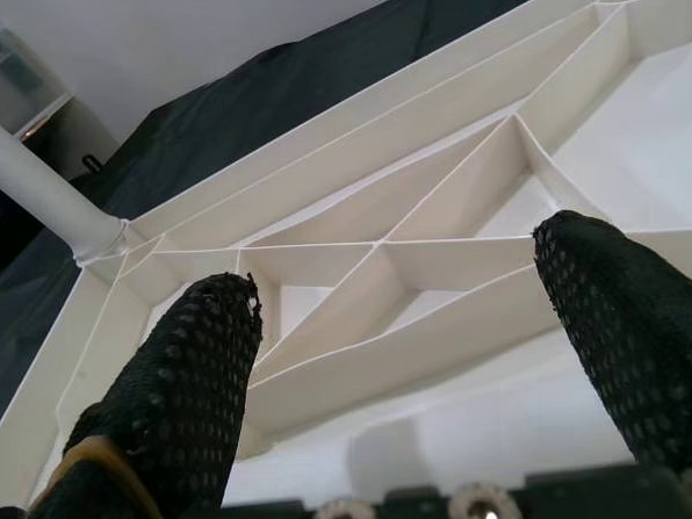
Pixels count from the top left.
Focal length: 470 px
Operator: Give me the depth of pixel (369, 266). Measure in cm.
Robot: 19.3 centimeters.
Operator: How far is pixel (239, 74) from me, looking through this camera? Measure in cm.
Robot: 76.4 centimeters.
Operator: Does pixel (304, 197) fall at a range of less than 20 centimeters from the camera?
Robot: No.
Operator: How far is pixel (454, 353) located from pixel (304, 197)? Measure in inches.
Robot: 6.8 inches.
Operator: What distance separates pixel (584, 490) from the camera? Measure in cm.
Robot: 5.0 centimeters.
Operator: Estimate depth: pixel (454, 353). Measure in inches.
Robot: 6.1 inches.
